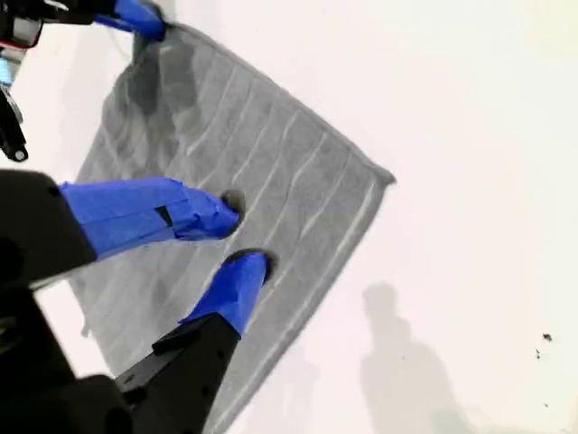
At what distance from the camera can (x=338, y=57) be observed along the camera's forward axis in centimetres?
25.9

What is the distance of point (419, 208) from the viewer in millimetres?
218

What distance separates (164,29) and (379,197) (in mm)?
285

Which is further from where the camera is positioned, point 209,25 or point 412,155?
point 209,25

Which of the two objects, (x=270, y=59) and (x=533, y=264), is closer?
(x=533, y=264)

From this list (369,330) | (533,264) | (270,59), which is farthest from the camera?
(270,59)

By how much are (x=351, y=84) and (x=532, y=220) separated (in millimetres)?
127

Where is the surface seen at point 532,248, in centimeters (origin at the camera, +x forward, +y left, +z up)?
(18.6, -10.9, -1.4)

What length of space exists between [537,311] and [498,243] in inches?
1.33

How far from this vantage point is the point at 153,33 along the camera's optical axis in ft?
1.264

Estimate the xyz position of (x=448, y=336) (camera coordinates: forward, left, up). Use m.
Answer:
(0.203, -0.077, -0.060)

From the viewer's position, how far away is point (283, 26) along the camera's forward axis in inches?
11.42

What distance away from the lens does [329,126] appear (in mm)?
257

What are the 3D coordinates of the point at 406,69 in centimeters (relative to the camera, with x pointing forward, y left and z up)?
(23.0, -6.4, 8.3)

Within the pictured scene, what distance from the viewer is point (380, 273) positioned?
0.227 meters

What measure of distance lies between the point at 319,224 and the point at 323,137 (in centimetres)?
5.5

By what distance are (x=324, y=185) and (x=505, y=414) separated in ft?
0.491

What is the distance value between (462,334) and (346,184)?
0.102 metres

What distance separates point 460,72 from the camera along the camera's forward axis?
0.213 m

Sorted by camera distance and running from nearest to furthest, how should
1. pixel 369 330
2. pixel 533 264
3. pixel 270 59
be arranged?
pixel 533 264 < pixel 369 330 < pixel 270 59

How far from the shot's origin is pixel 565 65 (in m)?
0.185

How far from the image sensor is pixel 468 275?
7.90 inches

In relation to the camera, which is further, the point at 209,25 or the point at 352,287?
the point at 209,25
